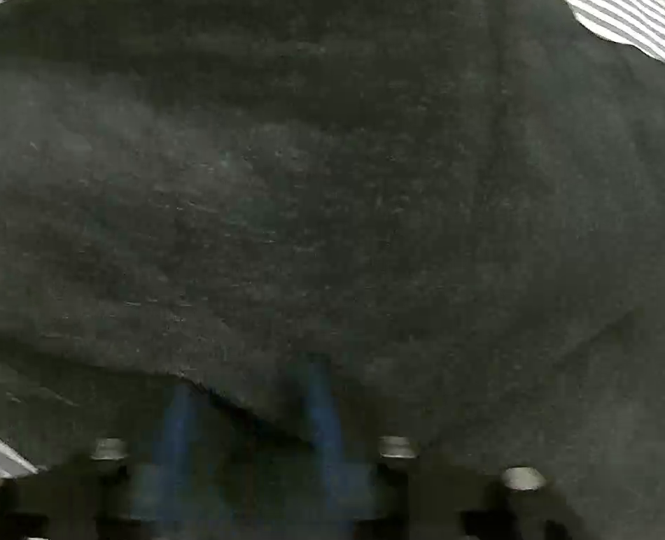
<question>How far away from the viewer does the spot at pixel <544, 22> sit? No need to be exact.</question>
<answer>I'd estimate 18 centimetres.</answer>
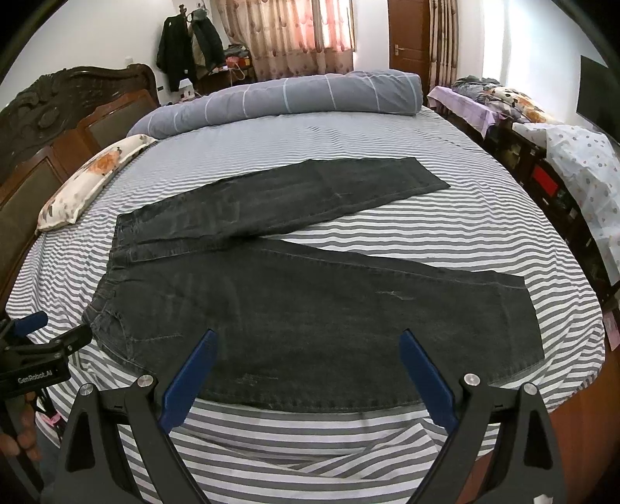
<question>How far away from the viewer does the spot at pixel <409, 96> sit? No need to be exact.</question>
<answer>I'd estimate 78 centimetres.</answer>
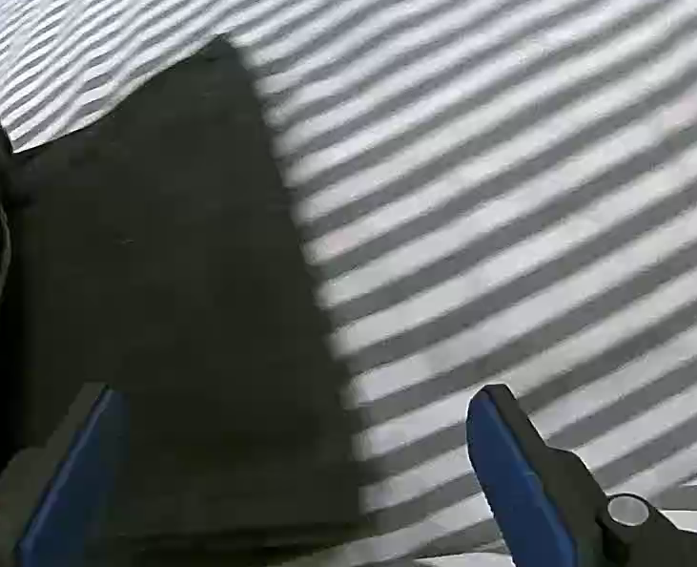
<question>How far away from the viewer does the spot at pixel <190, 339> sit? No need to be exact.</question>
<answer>I'd estimate 21 centimetres.</answer>
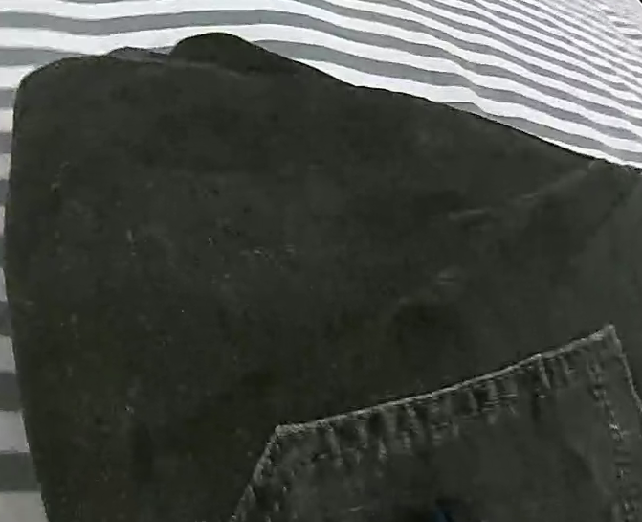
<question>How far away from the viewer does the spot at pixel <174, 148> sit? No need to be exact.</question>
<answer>I'd estimate 13 centimetres.</answer>
